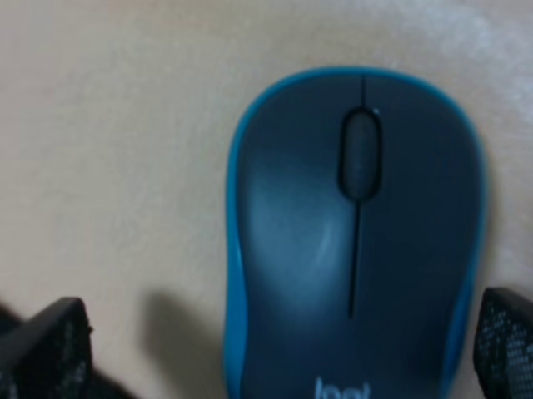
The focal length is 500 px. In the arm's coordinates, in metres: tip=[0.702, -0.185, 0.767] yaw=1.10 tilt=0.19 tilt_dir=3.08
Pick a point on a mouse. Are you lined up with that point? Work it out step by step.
Mouse: pixel (358, 241)
Spot straight below the gripper: (284, 331)
Offset right in the picture ≈ 0.016 m
Offset up in the picture ≈ 0.025 m
Picture right, in the arm's axes = (cos(yaw), sin(yaw)) = (cos(1.10), sin(1.10)) = (0.454, 0.891)
Picture up, in the arm's axes = (-sin(yaw), cos(yaw)) = (-0.891, 0.454)
Move = offset right × picture right + offset up × picture up = 0.016 × (0.454, 0.891) + 0.025 × (-0.891, 0.454) = (-0.015, 0.026) m
Target = tip + move = (0.702, -0.185) + (-0.015, 0.026) = (0.687, -0.159) m
Distance to move = √((-0.015)² + 0.026²) = 0.030 m
Lined up (within 0.02 m)? 0.030 ≥ 0.02, so no
